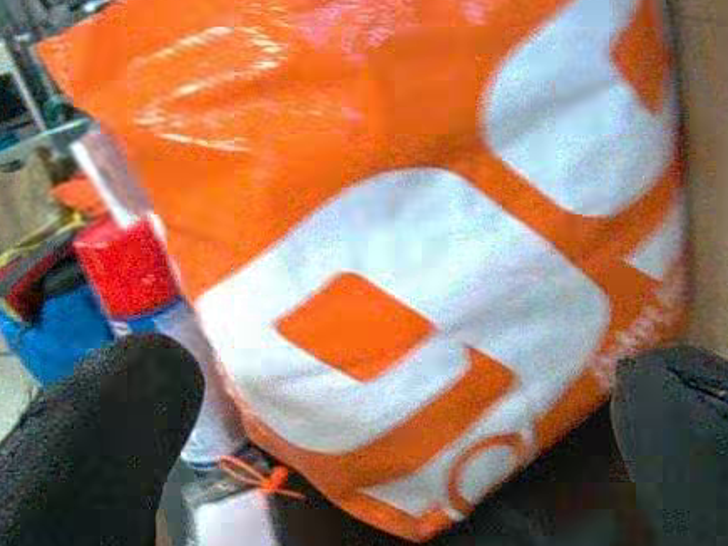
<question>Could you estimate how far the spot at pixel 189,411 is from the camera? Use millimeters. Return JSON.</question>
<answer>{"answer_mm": 96}</answer>
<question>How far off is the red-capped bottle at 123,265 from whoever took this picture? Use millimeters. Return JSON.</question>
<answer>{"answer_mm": 375}</answer>
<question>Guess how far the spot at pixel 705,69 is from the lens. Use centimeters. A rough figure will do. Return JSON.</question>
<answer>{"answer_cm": 36}</answer>
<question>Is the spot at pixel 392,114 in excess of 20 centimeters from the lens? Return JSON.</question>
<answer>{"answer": true}</answer>
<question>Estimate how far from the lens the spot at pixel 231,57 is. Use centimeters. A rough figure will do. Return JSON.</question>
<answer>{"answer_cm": 28}</answer>
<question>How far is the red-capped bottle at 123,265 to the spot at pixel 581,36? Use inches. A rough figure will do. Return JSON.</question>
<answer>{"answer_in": 10}</answer>
